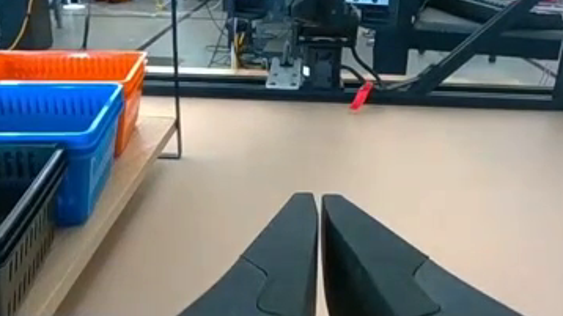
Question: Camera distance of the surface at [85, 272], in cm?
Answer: Looking through the camera, the surface at [85, 272] is about 36.2 cm away.

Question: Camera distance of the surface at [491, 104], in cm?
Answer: Looking through the camera, the surface at [491, 104] is about 68.0 cm away.

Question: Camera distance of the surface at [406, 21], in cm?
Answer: Looking through the camera, the surface at [406, 21] is about 79.7 cm away.

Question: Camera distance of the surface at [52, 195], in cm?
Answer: Looking through the camera, the surface at [52, 195] is about 32.0 cm away.

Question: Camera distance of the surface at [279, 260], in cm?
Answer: Looking through the camera, the surface at [279, 260] is about 7.5 cm away.

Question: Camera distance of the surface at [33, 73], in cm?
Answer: Looking through the camera, the surface at [33, 73] is about 55.5 cm away.

